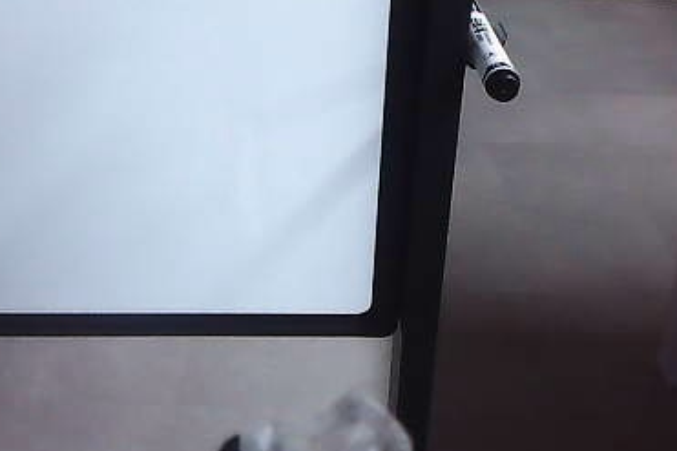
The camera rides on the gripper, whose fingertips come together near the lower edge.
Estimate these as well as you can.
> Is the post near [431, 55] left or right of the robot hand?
Right!
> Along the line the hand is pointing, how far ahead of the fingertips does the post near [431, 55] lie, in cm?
Roughly 29.6 centimetres ahead of the tips.
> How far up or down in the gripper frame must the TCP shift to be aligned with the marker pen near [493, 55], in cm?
Shift 8.6 centimetres down.
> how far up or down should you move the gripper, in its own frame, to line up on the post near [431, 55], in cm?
Move 9.8 centimetres down.
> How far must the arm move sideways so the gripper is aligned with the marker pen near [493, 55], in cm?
For the marker pen near [493, 55]: 7.6 centimetres right.
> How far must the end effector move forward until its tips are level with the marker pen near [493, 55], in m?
0.273 metres more.
